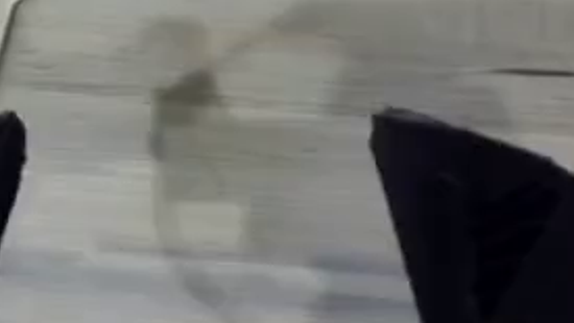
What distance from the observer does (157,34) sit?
1.393 ft

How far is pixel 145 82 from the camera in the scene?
0.428 metres

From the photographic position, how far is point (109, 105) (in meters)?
0.428

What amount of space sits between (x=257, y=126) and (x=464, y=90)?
117 millimetres

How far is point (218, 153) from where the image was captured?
43.5 cm

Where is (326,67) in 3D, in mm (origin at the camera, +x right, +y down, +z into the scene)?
(22, -53, 433)

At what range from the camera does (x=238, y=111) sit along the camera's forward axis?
433 mm

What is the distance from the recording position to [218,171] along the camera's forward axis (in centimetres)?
43.7

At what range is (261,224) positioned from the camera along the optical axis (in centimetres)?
44.2

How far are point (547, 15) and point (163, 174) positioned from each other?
0.761 ft

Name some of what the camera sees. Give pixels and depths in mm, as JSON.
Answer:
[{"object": "fork", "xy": [1, 17], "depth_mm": 417}]

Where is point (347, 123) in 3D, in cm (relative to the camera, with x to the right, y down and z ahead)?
(3.3, -2.2, 43.8)

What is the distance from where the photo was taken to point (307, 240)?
445 millimetres

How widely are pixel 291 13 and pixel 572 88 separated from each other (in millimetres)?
161

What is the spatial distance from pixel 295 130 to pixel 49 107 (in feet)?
0.464
